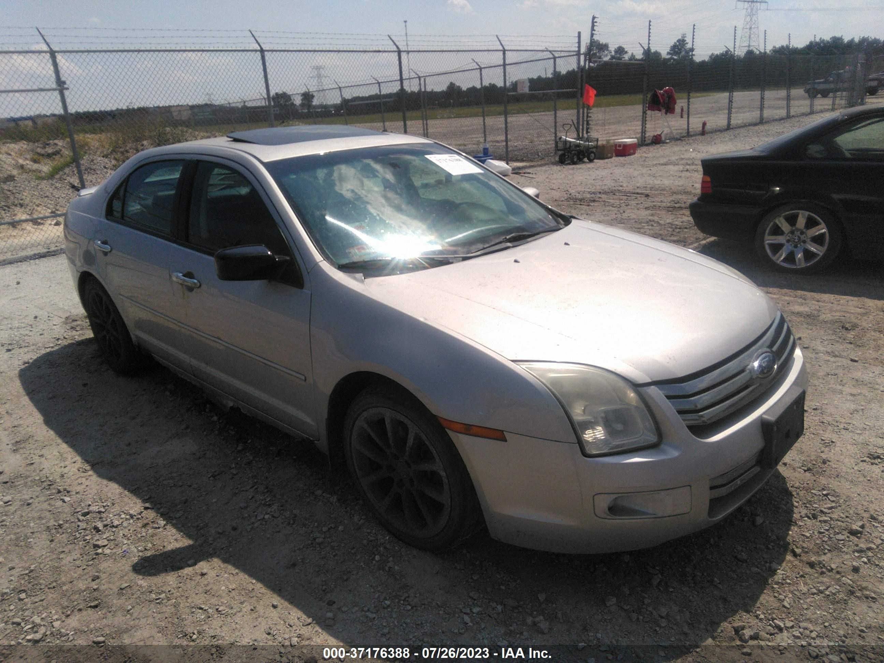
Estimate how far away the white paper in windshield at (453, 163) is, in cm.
392.8
